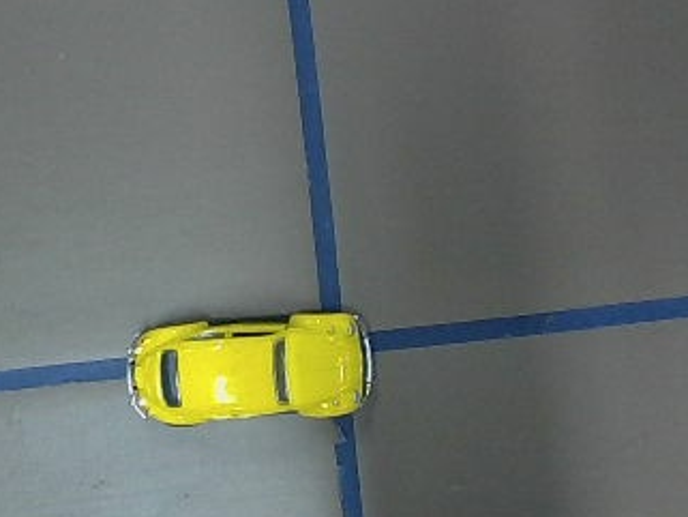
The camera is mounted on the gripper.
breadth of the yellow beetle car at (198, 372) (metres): 0.043
